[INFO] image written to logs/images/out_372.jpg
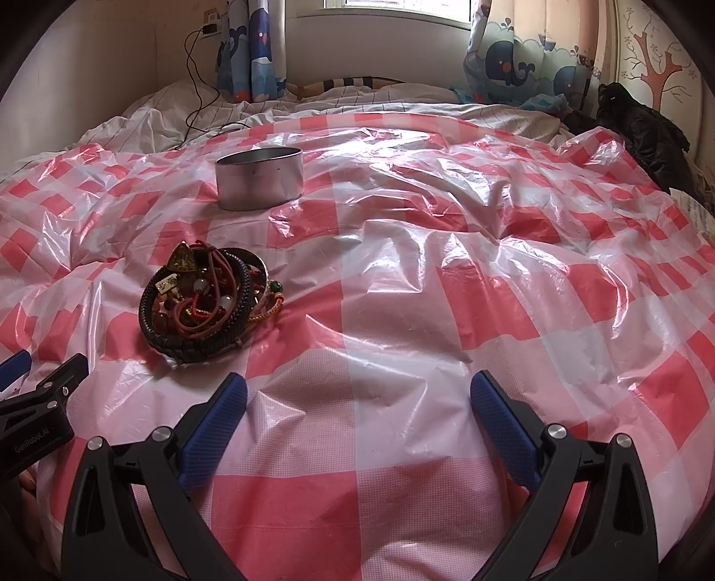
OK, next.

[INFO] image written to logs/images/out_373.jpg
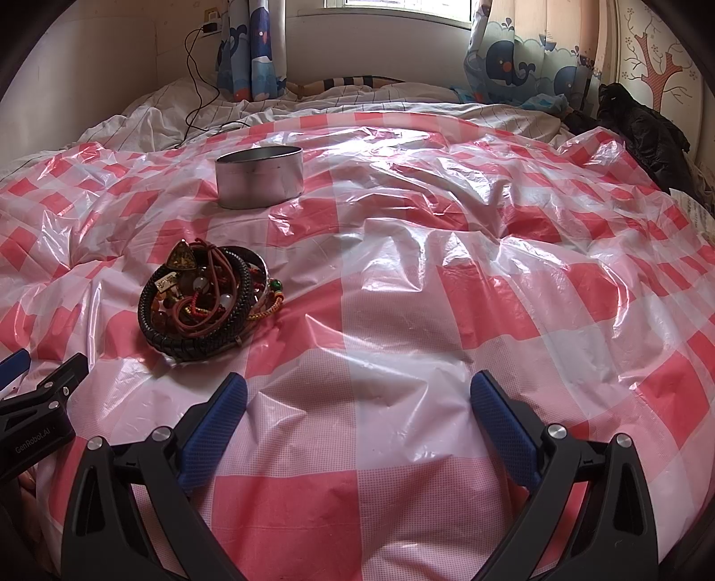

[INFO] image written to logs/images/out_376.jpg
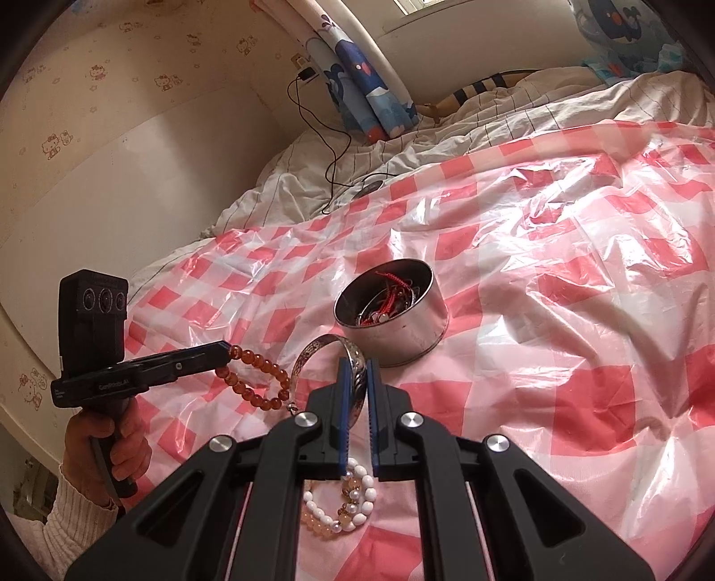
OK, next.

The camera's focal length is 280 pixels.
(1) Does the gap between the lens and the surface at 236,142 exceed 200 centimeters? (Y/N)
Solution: N
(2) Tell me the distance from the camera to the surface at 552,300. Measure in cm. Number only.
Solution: 16.1
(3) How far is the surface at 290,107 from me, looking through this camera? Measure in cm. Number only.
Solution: 96.7
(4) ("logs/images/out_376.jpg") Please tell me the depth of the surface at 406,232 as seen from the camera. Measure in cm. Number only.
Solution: 35.6
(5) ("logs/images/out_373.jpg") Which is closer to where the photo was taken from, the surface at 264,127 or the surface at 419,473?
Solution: surface at 419,473
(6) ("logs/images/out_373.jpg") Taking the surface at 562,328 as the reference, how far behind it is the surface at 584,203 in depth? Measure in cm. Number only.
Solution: 13.7
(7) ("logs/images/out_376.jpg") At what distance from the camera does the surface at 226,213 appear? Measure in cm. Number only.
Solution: 68.5
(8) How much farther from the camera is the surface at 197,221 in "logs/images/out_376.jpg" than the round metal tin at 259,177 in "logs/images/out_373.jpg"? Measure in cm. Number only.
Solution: 55.1
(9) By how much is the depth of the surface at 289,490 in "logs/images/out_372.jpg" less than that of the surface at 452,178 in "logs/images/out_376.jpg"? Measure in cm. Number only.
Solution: 32.7
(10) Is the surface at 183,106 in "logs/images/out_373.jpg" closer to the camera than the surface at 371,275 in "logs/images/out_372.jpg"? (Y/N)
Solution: N
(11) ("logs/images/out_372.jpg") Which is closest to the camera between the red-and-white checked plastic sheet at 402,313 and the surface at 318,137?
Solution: red-and-white checked plastic sheet at 402,313
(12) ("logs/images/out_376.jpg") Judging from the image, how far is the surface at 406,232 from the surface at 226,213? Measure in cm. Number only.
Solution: 57.0
